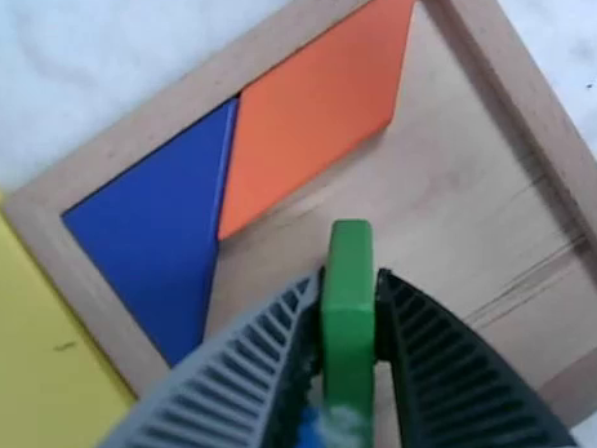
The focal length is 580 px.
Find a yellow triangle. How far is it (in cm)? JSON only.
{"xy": [7, 354], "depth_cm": 13.2}
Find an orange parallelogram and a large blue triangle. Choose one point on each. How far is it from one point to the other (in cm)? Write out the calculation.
Orange parallelogram: at (322, 105), depth ≈ 13.7 cm
Large blue triangle: at (155, 226), depth ≈ 13.6 cm
Difference across the image ≈ 4.8 cm
Depth difference = 13.7 - 13.6 = 0.1 cm
Straight-line distance = √(difference across the image² + depth difference²) = √(4.8² + 0.1²) = 4.8 cm
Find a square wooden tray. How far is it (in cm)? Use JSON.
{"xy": [561, 173], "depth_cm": 14.2}
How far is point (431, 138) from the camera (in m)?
0.147
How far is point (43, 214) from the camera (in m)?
0.134
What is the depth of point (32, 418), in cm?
13.4
